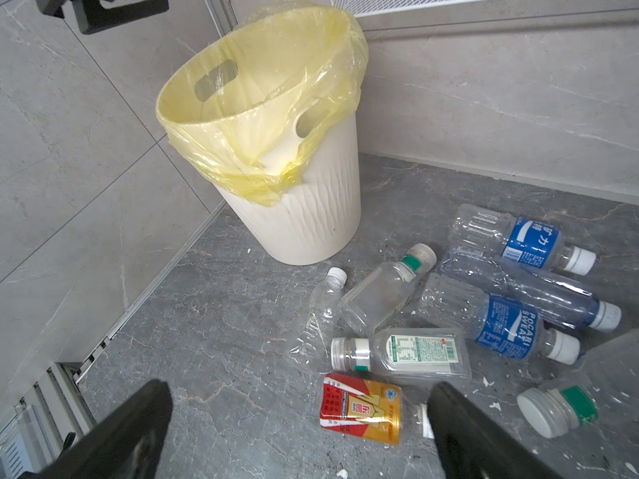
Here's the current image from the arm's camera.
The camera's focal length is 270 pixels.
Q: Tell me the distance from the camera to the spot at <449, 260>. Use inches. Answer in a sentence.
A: I'd say 15.8 in.
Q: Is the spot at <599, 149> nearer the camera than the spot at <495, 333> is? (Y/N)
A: N
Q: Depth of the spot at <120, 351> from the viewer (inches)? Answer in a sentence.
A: It's 19.3 in away.
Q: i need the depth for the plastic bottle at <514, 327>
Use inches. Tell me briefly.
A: About 12.7 in.
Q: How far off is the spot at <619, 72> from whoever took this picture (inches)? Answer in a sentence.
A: It's 14.6 in away.
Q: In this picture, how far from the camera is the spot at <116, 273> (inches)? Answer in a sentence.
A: Its depth is about 22.1 in.
